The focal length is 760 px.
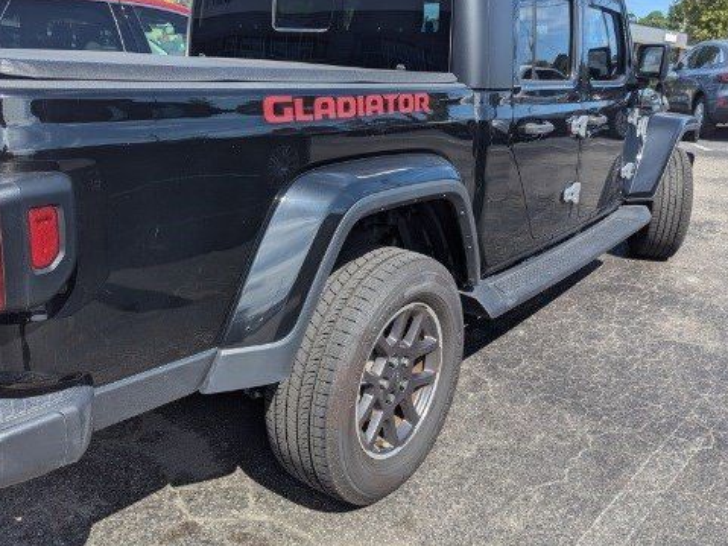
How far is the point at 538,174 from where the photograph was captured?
11.6 ft

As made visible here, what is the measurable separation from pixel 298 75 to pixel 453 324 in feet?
3.53

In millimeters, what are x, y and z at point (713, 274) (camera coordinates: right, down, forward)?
(2456, 7, 5445)

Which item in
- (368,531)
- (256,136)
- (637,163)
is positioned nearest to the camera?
(256,136)

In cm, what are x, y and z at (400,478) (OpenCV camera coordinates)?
(12, 70, 266)

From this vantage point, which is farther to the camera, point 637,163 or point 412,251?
point 637,163

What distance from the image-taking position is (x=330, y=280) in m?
2.41

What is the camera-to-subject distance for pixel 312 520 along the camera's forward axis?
2.53 meters

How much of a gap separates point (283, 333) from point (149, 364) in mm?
401

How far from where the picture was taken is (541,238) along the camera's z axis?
3.82m

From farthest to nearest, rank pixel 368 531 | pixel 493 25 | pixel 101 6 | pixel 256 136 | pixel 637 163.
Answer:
pixel 101 6, pixel 637 163, pixel 493 25, pixel 368 531, pixel 256 136

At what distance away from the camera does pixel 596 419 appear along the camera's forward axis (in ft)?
10.7

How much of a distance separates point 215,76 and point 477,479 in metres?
1.70

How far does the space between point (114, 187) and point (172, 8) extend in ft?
19.6

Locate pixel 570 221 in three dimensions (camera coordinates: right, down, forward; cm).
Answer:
(113, -28, 418)

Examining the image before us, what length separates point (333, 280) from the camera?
7.89 ft

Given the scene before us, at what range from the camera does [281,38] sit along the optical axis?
3571 millimetres

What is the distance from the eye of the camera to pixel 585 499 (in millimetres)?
2702

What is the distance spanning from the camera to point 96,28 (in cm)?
636

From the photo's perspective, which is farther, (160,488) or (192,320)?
(160,488)

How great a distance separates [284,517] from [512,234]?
5.37 feet

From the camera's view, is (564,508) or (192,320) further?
(564,508)

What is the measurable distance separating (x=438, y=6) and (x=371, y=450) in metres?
1.76
